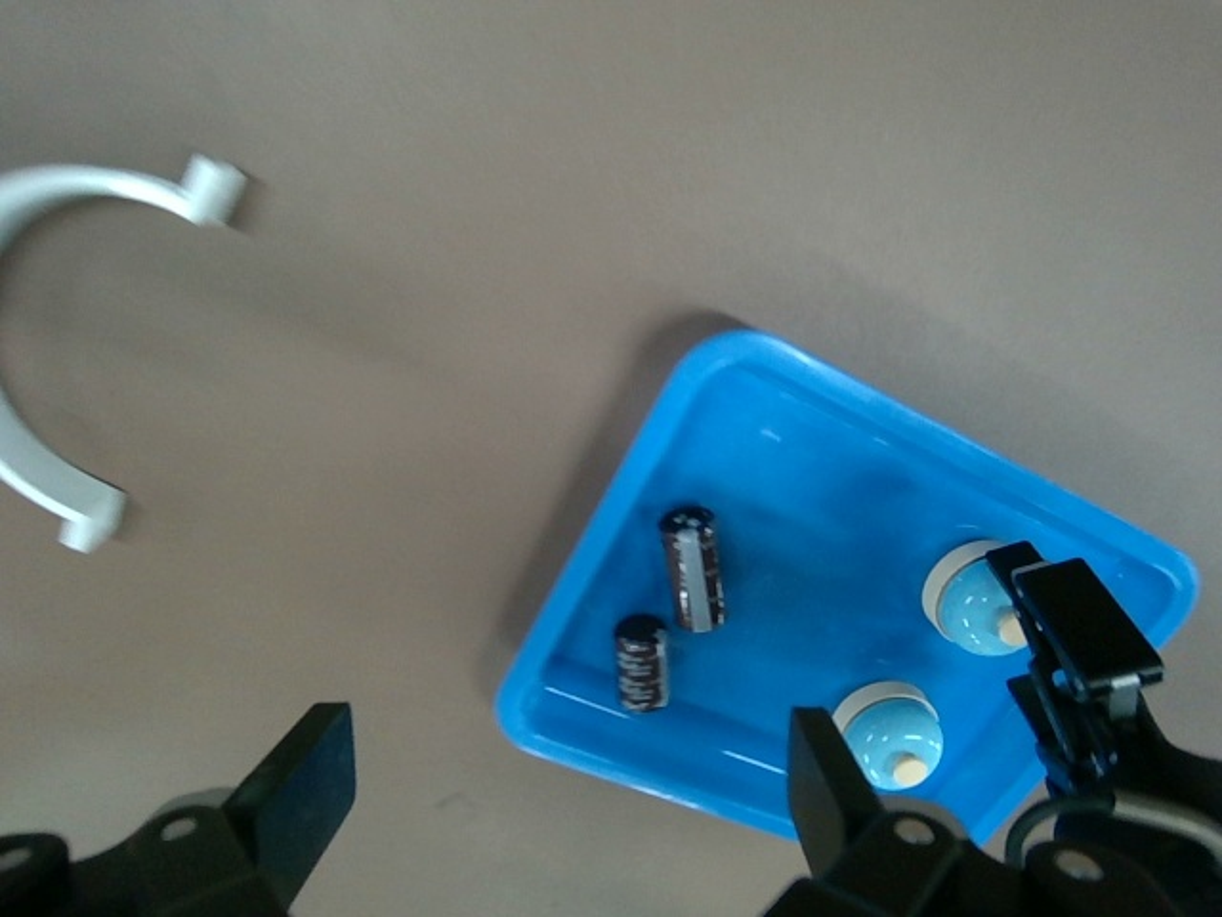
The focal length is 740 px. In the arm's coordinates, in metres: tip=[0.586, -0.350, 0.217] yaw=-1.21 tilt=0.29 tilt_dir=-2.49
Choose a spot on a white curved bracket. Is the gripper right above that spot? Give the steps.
White curved bracket: at (35, 472)
Going straight down, the gripper lands at: (558, 431)
Offset right in the picture ≈ -0.245 m
Offset up in the picture ≈ -0.005 m
Picture right, in the arm's axes = (cos(yaw), sin(yaw)) = (cos(-1.21), sin(-1.21)) = (0.353, -0.936)
Picture up, in the arm's axes = (-sin(yaw), cos(yaw)) = (0.936, 0.353)
Move = offset right × picture right + offset up × picture up = -0.245 × (0.353, -0.936) + (-0.005) × (0.936, 0.353) = (-0.091, 0.228) m
Target = tip + move = (0.586, -0.350) + (-0.091, 0.228) = (0.495, -0.122) m
Length of the move = √((-0.091)² + 0.228²) = 0.245 m
Lined up (within 0.02 m)? 0.245 ≥ 0.02, so no
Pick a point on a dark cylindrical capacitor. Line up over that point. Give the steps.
Dark cylindrical capacitor: at (690, 535)
Going straight down, the gripper lands at: (558, 431)
Offset right in the picture ≈ 0.062 m
Offset up in the picture ≈ -0.047 m
Picture right, in the arm's axes = (cos(yaw), sin(yaw)) = (cos(-1.21), sin(-1.21)) = (0.353, -0.936)
Picture up, in the arm's axes = (-sin(yaw), cos(yaw)) = (0.936, 0.353)
Move = offset right × picture right + offset up × picture up = 0.062 × (0.353, -0.936) + (-0.047) × (0.936, 0.353) = (-0.022, -0.075) m
Target = tip + move = (0.586, -0.350) + (-0.022, -0.075) = (0.564, -0.425) m
Length of the move = √((-0.022)² + (-0.075)²) = 0.078 m
Already lined up (within 0.02 m)? 0.078 ≥ 0.02, so no
